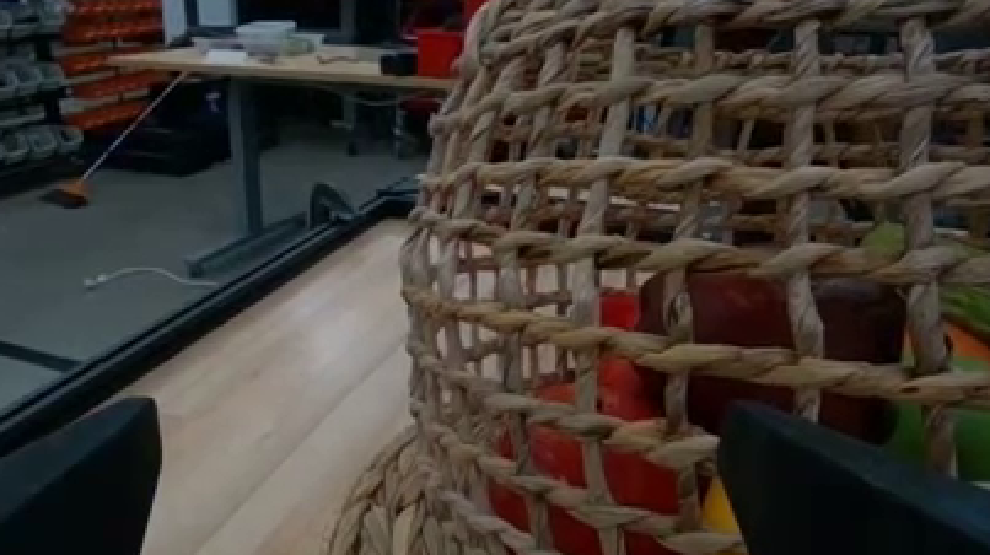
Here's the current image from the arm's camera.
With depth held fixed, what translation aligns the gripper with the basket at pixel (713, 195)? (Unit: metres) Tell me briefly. Move 0.07 metres right and 0.01 metres up to align with the basket at pixel (713, 195).
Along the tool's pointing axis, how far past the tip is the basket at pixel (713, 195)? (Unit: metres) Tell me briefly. Still 0.09 metres.
